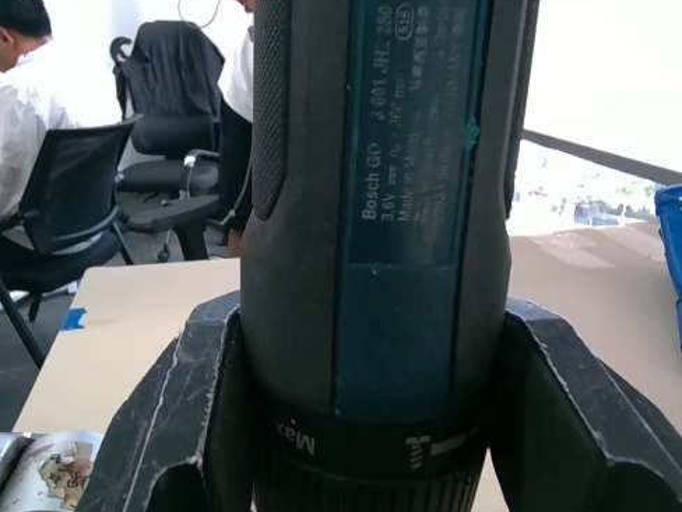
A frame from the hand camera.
Prompt: At what distance from the camera does point (502,343) appear?
Response: It's about 7.7 cm away.

Prompt: At what distance from the camera does point (229,370) appear?
Response: It's about 6.9 cm away.

Prompt: At what distance from the camera does point (376,168) appear?
Response: It's about 6.1 cm away.

Prompt: At what distance from the camera does point (378,416) appear?
Response: It's about 6.9 cm away.

Prompt: At what distance from the camera does point (0,181) appear?
Response: It's about 135.0 cm away.

